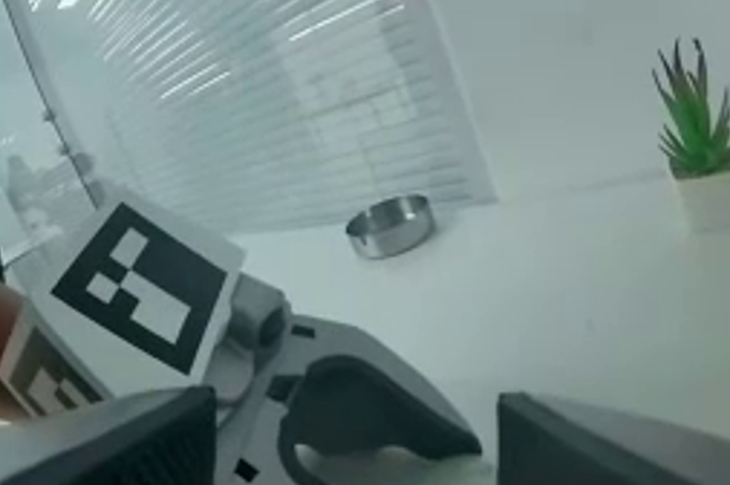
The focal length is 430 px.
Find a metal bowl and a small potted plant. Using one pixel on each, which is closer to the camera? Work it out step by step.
Metal bowl: at (408, 229), depth ≈ 48.4 cm
Small potted plant: at (696, 142), depth ≈ 27.0 cm
Depths: 27.0 < 48.4
Answer: small potted plant
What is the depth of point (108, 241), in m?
0.138
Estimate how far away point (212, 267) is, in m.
0.163
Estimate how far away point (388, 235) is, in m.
0.479
